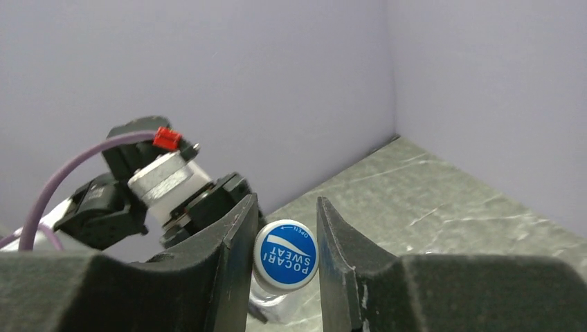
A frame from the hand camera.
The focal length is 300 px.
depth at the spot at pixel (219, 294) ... 80 mm
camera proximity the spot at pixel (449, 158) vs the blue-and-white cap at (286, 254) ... The blue-and-white cap at (286, 254)
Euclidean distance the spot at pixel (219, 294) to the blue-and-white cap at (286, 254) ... 50 mm
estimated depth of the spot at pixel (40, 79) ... 528 mm
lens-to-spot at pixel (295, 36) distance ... 697 mm
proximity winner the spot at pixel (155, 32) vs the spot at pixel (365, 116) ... The spot at pixel (155, 32)
